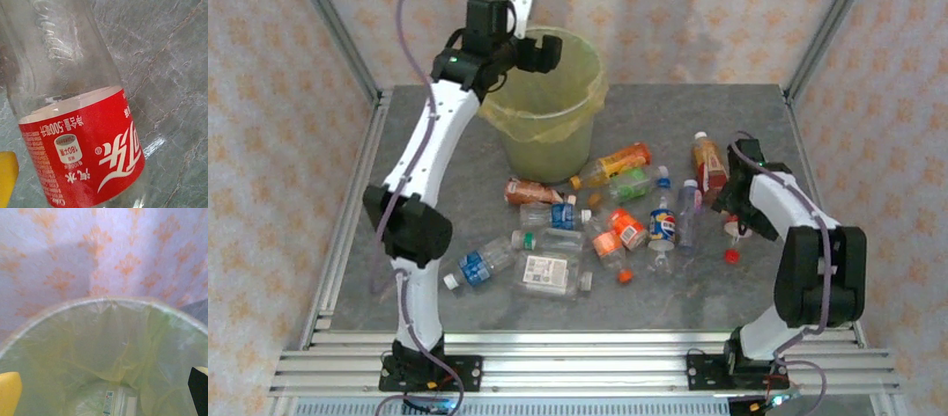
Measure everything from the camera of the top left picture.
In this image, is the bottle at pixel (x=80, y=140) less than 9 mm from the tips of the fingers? No.
